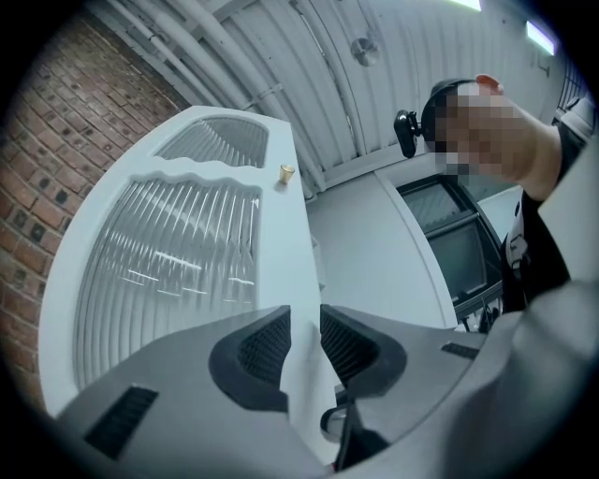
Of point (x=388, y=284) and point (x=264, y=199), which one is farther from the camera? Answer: Point (x=388, y=284).
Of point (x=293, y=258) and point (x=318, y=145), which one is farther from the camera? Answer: Point (x=318, y=145).
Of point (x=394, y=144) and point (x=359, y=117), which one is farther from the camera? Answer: Point (x=394, y=144).
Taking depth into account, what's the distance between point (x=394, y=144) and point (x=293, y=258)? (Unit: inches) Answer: 79.7in.
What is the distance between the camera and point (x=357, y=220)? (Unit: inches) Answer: 51.6in.
